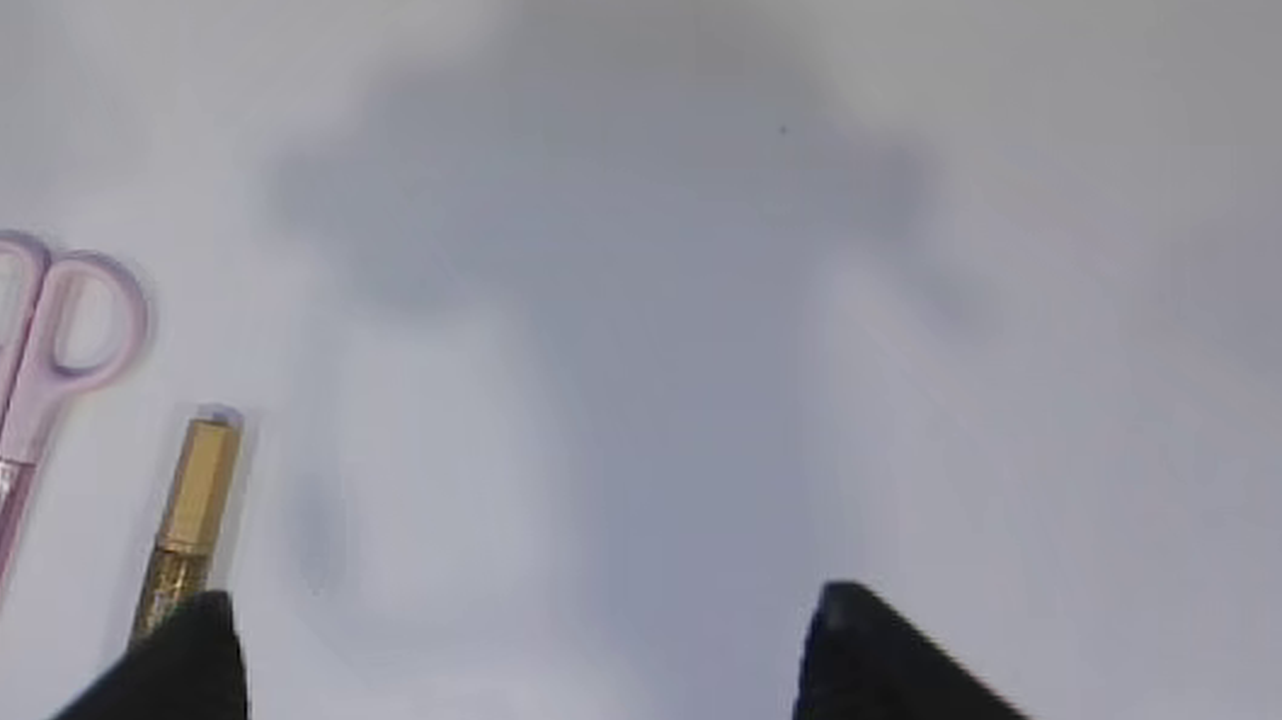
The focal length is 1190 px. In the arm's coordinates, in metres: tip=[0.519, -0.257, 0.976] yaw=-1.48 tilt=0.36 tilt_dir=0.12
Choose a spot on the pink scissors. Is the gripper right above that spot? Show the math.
Pink scissors: at (6, 466)
Where the gripper would land: (513, 420)
Error right in the picture ≈ -0.127 m
Error up in the picture ≈ -0.010 m
Picture right, in the arm's axes = (cos(yaw), sin(yaw)) = (cos(-1.48), sin(-1.48)) = (0.091, -0.996)
Picture up, in the arm's axes = (-sin(yaw), cos(yaw)) = (0.996, 0.091)
Move = error right * picture right + error up * picture up = -0.127 * (0.091, -0.996) + (-0.010) * (0.996, 0.091) = (-0.022, 0.126) m
New position = tip + move = (0.519, -0.257) + (-0.022, 0.126) = (0.497, -0.131) m
Length of the move = sqrt((-0.022)^2 + 0.126^2) = 0.128 m
Lined up (within 0.02 m)? 0.128 >= 0.02, so no
